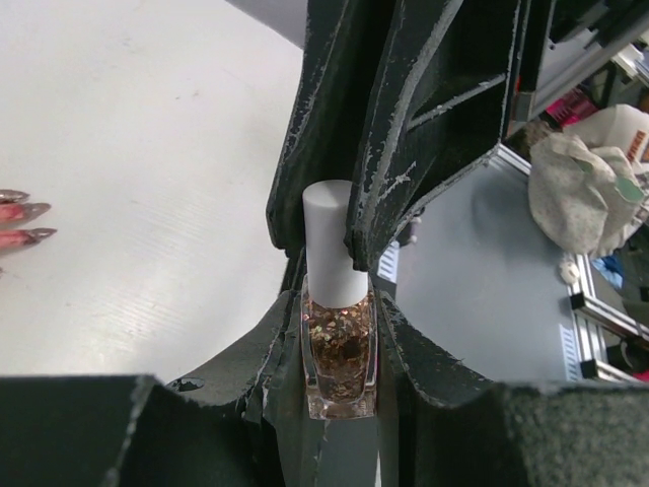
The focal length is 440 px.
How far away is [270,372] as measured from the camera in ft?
0.268

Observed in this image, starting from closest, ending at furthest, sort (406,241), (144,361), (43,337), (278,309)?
(278,309)
(43,337)
(144,361)
(406,241)

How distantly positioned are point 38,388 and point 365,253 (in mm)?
78

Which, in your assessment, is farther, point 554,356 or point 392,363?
point 554,356

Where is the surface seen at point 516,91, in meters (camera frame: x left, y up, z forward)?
(-0.064, 0.050, 0.143)

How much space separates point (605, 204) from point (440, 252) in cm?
34.8

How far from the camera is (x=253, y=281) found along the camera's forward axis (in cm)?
46.5

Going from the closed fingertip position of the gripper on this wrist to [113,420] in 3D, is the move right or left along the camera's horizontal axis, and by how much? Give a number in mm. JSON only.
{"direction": "left", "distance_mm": 21}

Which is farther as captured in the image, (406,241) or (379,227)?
(406,241)

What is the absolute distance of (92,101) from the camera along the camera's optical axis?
1.529ft

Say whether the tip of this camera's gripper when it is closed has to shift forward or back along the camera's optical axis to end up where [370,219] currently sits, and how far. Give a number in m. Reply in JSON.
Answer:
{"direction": "back", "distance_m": 0.047}

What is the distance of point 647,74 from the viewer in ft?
6.332

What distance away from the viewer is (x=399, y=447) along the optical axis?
7.9cm

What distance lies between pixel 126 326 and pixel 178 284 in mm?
60

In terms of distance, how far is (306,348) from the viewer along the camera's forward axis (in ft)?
0.387

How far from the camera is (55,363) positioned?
34.9 centimetres

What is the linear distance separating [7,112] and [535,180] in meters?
0.810

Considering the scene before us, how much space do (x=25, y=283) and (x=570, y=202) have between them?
0.799m

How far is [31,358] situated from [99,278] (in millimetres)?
81

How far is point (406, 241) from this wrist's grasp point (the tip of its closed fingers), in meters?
0.473

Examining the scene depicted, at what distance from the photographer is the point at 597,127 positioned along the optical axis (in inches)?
29.58

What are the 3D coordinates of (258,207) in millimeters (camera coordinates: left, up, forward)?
(76, 41, 512)

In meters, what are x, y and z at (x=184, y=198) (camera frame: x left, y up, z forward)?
(0.147, 0.047, 0.469)

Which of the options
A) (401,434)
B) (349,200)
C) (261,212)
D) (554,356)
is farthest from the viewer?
(554,356)

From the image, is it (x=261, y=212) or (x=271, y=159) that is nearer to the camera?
(x=261, y=212)

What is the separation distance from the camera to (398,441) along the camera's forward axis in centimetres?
7.9

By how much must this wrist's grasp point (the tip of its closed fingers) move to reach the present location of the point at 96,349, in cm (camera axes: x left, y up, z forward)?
(19.2, -6.7, 21.8)
